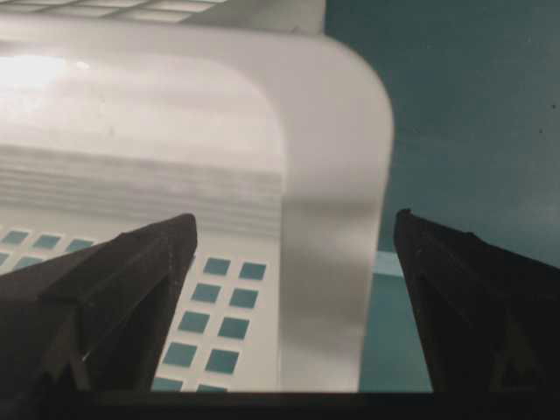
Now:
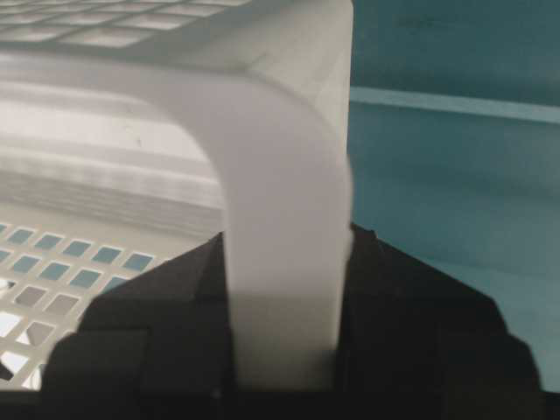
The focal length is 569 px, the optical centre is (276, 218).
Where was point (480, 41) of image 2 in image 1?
[506, 166]
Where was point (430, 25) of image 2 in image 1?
[405, 135]
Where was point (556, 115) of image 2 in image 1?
out of view
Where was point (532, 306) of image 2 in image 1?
out of view
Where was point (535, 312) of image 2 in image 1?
out of view
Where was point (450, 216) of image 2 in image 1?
out of view
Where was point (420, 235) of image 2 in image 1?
out of view
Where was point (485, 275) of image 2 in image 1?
out of view
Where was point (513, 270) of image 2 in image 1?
out of view
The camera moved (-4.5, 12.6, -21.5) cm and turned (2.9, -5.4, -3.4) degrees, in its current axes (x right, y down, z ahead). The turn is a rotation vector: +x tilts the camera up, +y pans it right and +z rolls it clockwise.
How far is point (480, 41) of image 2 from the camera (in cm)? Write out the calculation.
Match in image 1: (506, 166)
Lens distortion: small
Corrected for the turn = (506, 166) rotated by (-2.9, 5.4, 3.4) degrees = (572, 209)
Parallax in y = 209 − 41 = 168 px
Pixels from centre = 209 − 218 = -9 px
Depth = (focal length × move down − pixels from centre × move ahead) ÷ parallax = (569 × 12.6 − (-9) × (-21.5)) ÷ 168 = (7169.4 − 193.5) ÷ 168 = 6975.9 ÷ 168 = 41.5 cm
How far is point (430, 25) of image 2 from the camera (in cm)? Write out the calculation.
Match in image 1: (405, 135)
Lens distortion: small
Corrected for the turn = (405, 135) rotated by (-2.9, 5.4, 3.4) degrees = (466, 172)
Parallax in y = 172 − 25 = 147 px
Pixels from centre = 172 − 218 = -46 px
Depth = (focal length × move down − pixels from centre × move ahead) ÷ parallax = (569 × 12.6 − (-46) × (-21.5)) ÷ 147 = (7169.4 − 989) ÷ 147 = 6180.4 ÷ 147 = 42.0 cm
